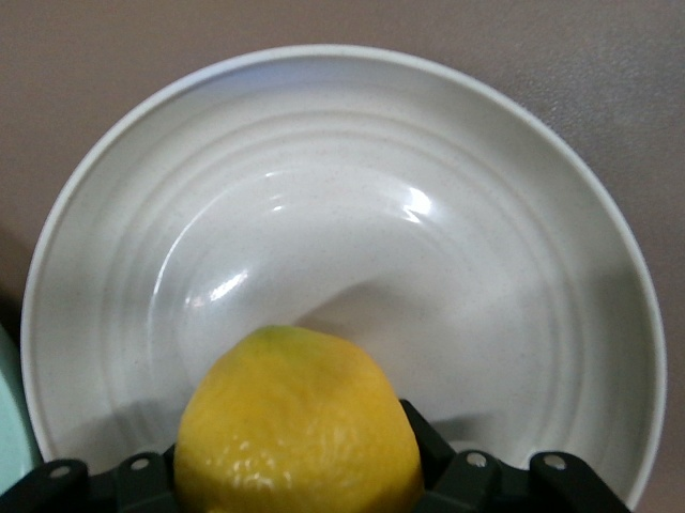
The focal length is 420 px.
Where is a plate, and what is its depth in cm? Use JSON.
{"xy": [343, 215], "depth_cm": 13.8}
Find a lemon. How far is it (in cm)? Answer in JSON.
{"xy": [298, 423], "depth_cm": 9.7}
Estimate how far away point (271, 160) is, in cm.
13.6
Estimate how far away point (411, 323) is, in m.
0.140
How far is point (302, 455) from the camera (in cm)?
9.3
